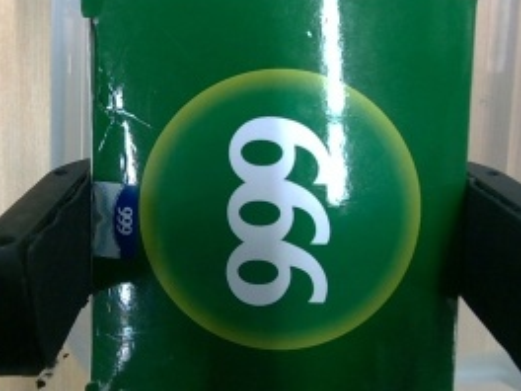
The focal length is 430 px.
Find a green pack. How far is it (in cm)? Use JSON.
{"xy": [281, 93], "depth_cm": 7.7}
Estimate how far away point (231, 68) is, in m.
0.077
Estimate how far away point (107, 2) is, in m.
0.079
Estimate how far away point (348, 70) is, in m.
0.077
